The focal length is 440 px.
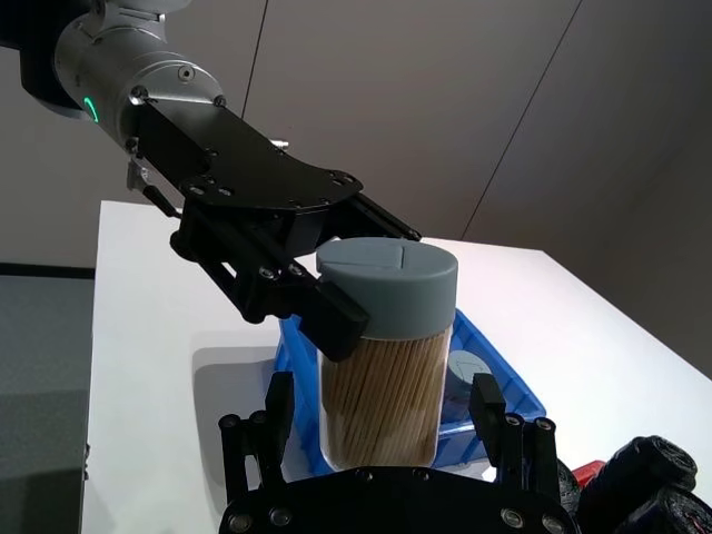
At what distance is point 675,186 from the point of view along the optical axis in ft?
7.00

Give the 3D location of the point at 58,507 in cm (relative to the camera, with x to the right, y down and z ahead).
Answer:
(-59.4, 47.2, 86.0)

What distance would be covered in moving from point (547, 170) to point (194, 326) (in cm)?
180.6

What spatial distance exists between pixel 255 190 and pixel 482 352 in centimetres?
42.0

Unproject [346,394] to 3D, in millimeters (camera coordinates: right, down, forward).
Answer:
(-4, 43, 152)

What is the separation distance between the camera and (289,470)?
1.202 feet

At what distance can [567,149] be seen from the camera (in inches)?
73.35

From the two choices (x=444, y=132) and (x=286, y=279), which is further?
(x=444, y=132)

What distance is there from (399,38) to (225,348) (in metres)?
1.22

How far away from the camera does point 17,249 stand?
1.29 metres

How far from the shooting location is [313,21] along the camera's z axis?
4.016 ft

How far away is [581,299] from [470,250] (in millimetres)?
258

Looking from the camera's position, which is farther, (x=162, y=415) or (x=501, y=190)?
(x=501, y=190)

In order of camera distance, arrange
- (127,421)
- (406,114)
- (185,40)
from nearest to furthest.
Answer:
(127,421), (185,40), (406,114)

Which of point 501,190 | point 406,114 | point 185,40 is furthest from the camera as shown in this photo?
point 501,190

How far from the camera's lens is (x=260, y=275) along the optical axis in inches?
5.24

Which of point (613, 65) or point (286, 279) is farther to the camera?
point (613, 65)

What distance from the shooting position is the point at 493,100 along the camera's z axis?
159.5cm

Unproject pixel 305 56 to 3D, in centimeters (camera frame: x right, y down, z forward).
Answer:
(-15.3, -62.3, 126.6)

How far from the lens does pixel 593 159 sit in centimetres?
195.7

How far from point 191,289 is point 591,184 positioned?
2.05 m

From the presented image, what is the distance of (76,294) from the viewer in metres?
1.32

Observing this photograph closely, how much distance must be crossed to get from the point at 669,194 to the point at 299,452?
245.2 cm
